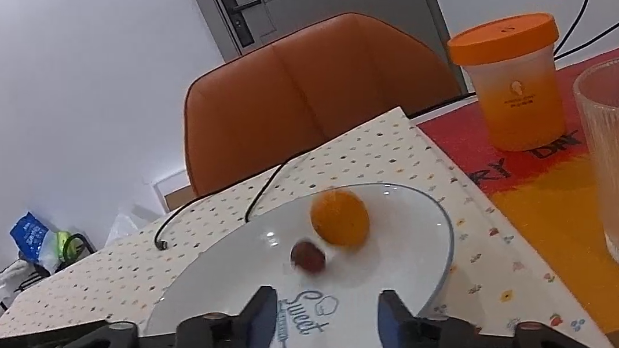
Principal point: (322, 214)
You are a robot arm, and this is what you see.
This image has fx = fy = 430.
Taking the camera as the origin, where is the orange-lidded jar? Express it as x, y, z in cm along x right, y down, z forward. (14.5, -11.1, 31.1)
